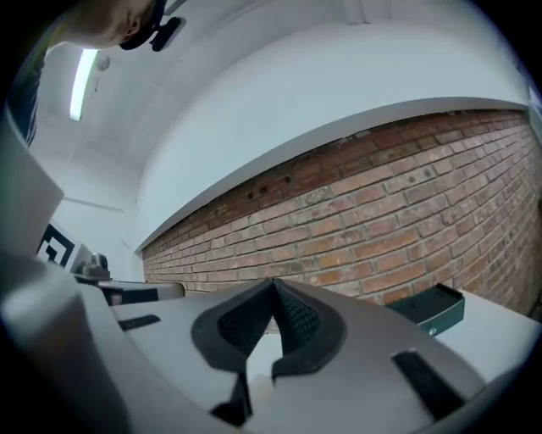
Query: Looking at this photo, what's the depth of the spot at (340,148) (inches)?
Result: approximately 17.8 inches
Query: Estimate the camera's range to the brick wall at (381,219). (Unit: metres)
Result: approximately 0.355 metres
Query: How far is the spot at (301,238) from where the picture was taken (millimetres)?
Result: approximately 471 millimetres
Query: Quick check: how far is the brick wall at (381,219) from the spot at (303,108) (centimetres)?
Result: approximately 48.7 centimetres
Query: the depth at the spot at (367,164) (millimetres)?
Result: approximately 397 millimetres
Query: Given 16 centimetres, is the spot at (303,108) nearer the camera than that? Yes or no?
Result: no
